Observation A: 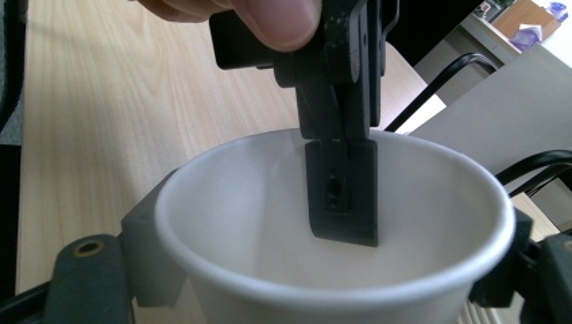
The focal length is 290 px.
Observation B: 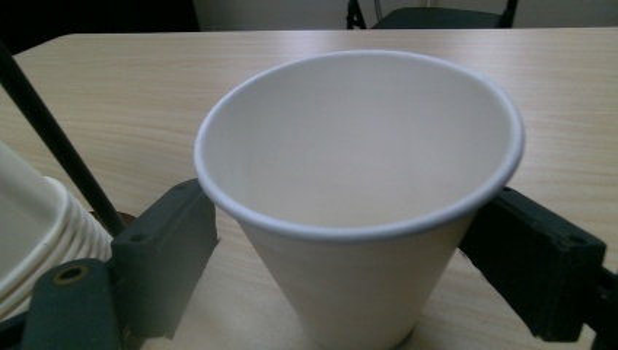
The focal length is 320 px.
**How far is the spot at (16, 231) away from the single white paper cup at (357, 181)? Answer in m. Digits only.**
0.109

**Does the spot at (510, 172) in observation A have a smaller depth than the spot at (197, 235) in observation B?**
No.

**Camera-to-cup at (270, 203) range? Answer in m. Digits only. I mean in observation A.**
0.098

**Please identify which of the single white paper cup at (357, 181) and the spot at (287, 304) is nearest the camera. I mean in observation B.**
single white paper cup at (357, 181)

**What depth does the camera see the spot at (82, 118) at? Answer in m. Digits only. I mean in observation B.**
0.296

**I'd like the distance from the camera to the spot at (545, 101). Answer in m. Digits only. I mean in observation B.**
0.225

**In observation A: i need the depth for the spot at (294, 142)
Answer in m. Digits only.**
0.106

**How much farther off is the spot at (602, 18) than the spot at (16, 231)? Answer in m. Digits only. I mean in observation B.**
1.043

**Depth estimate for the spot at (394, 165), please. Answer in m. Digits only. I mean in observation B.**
0.112

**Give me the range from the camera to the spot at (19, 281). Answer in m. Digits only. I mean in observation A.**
0.116

